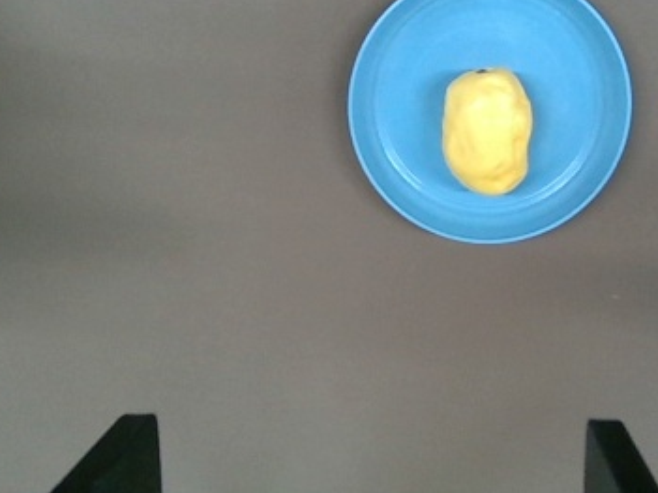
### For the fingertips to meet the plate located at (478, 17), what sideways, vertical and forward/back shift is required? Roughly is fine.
Roughly 5 centimeters to the right, 13 centimeters up and 37 centimeters forward.

